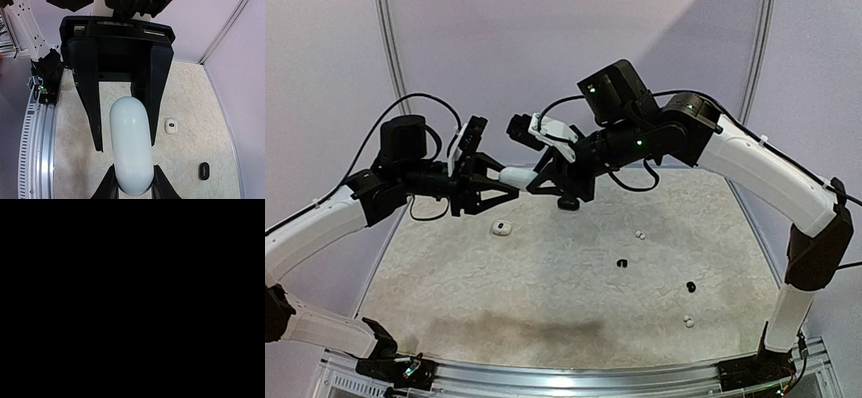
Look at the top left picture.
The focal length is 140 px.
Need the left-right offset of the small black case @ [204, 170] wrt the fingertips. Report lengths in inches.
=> 9.8 right
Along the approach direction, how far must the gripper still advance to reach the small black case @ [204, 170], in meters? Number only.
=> 0.203
